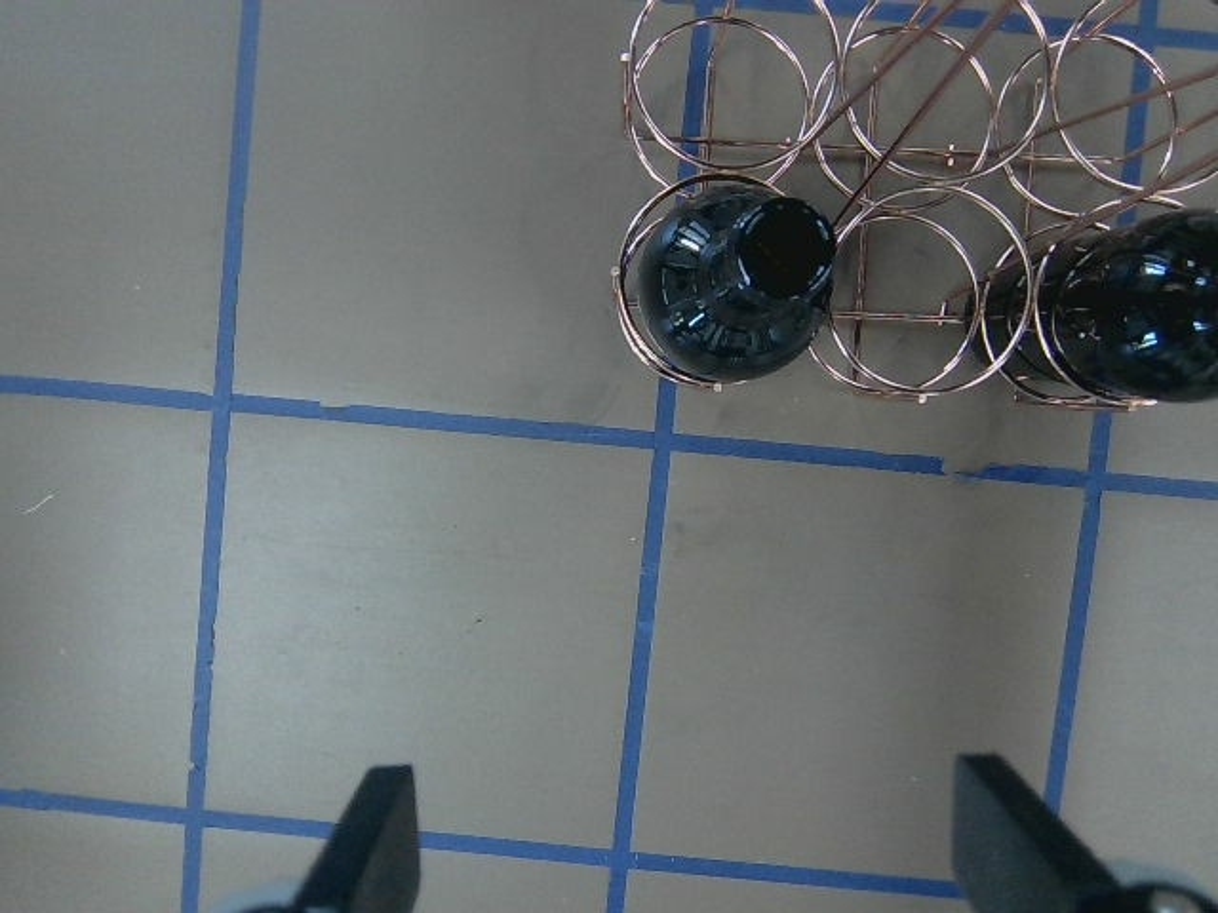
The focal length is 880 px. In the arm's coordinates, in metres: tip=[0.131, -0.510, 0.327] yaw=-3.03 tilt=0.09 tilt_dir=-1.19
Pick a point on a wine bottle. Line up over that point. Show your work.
Wine bottle: at (737, 265)
Going straight down, the gripper lands at: (652, 556)
Gap right in the image ~ 0.020 m
Gap up in the image ~ 0.107 m
Image right, in the arm's axes = (cos(yaw), sin(yaw)) = (cos(-3.03), sin(-3.03)) = (-0.994, -0.111)
Image up, in the arm's axes = (-sin(yaw), cos(yaw)) = (0.111, -0.994)
Move = gap right * image right + gap up * image up = 0.020 * (-0.994, -0.111) + 0.107 * (0.111, -0.994) = (-0.008, -0.109) m
Target = tip + move = (0.131, -0.510) + (-0.008, -0.109) = (0.123, -0.619) m
Length of the move = sqrt((-0.008)**2 + (-0.109)**2) = 0.109 m
Lined up to begin with (within 0.02 m)? 0.109 >= 0.02, so no
